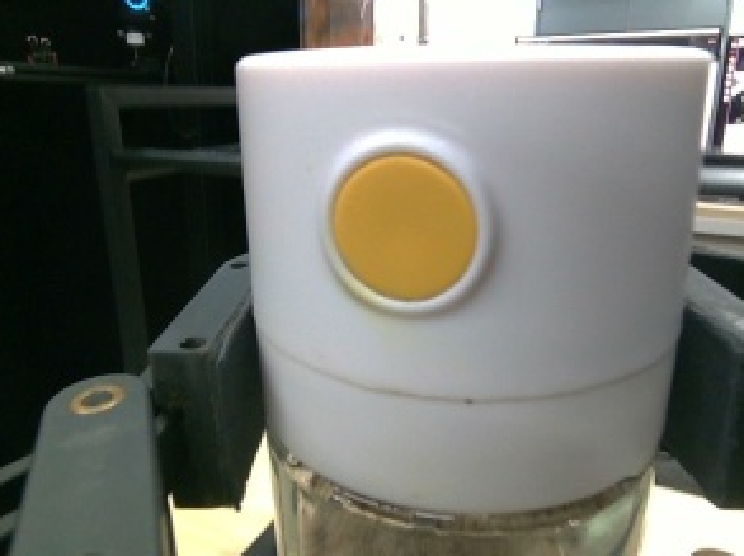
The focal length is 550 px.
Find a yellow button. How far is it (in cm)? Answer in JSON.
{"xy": [407, 229], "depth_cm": 5.8}
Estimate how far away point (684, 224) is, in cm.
6.7
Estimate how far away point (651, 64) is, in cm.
5.6
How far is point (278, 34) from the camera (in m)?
1.578
